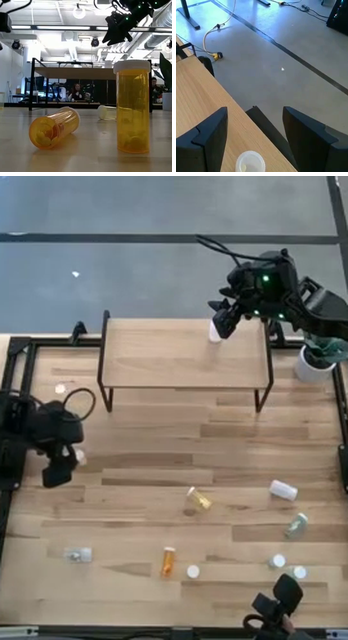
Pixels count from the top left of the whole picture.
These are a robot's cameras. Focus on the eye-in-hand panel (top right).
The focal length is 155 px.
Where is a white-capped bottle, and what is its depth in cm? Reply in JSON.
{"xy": [249, 161], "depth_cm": 16.8}
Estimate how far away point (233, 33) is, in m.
2.272
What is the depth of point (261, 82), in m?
1.661
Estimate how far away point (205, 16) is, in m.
2.593
